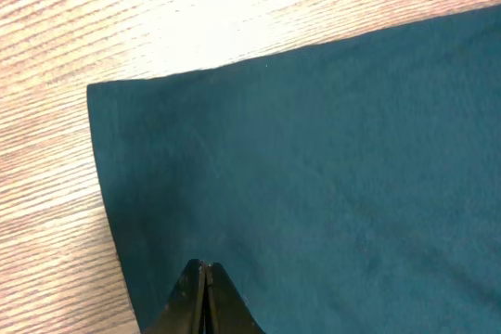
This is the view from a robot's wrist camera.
(1) Estimate the left/right move needed to align the gripper with the black fabric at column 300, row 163. (Unit: cm)
Solution: Right by 6.6 centimetres
(2) What's the along-axis gap between the gripper tips and the black fabric (cm)?
Solution: 12.2 centimetres
